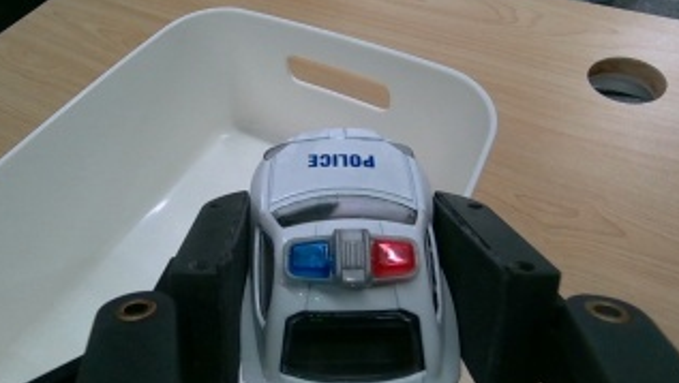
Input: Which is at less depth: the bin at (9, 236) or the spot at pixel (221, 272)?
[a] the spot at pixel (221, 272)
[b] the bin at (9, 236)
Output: a
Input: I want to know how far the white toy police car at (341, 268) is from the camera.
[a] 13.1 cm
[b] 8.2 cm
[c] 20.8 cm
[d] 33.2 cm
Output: b
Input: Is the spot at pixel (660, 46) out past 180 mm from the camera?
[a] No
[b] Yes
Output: b
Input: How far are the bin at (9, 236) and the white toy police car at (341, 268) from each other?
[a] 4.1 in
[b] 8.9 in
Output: b
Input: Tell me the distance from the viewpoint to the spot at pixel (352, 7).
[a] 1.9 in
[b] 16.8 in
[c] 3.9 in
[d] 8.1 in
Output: b
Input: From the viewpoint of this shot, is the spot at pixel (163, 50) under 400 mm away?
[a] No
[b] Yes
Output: b
